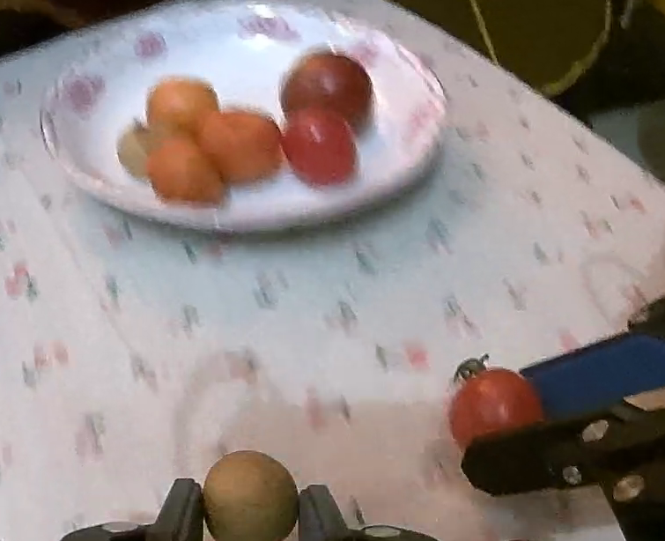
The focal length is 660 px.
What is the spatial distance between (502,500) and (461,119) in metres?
0.21

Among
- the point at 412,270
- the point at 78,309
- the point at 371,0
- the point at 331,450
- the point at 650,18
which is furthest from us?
the point at 650,18

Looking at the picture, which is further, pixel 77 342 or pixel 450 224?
pixel 450 224

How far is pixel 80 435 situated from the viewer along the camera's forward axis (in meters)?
0.20

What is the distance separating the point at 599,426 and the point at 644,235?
0.18 metres

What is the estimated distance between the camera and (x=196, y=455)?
195 mm

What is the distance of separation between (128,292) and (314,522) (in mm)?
138

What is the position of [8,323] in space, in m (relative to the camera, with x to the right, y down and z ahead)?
(-0.120, 0.018, 0.223)

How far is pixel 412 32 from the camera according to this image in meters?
0.41

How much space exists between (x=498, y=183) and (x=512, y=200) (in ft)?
0.04

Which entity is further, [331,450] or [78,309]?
[78,309]

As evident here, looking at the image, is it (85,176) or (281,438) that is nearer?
(281,438)

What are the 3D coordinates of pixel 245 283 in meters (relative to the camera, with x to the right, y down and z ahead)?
(-0.033, 0.005, 0.245)

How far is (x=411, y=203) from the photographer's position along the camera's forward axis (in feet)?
0.93

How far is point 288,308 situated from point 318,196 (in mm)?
59

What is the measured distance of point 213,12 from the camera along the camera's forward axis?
0.34 metres

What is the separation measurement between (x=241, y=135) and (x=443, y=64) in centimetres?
17.3

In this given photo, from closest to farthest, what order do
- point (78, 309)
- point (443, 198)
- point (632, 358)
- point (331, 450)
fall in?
point (632, 358) < point (331, 450) < point (78, 309) < point (443, 198)

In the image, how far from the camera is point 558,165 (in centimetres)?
31.7

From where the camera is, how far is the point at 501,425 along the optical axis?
0.569 feet

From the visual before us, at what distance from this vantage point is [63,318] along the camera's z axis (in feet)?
0.75

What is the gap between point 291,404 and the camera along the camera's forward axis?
21.2 centimetres

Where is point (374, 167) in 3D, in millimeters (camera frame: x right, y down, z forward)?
(19, -45, 285)
